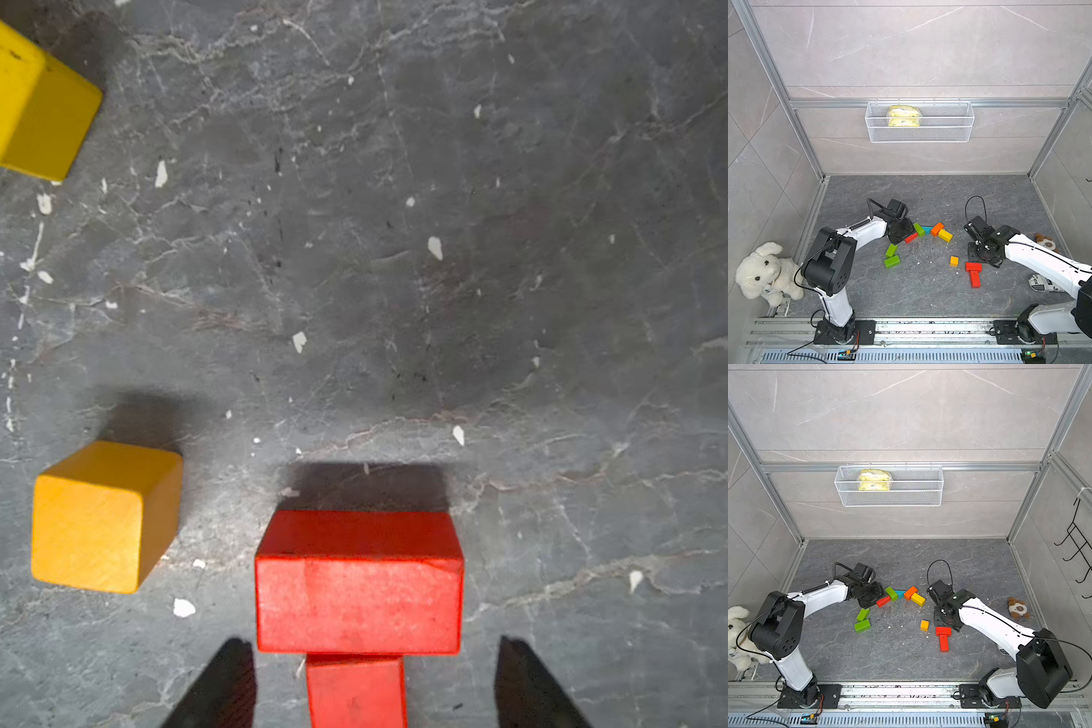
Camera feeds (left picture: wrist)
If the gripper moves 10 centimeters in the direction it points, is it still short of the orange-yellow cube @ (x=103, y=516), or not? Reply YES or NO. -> NO.
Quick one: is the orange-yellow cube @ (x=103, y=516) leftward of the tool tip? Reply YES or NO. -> YES.
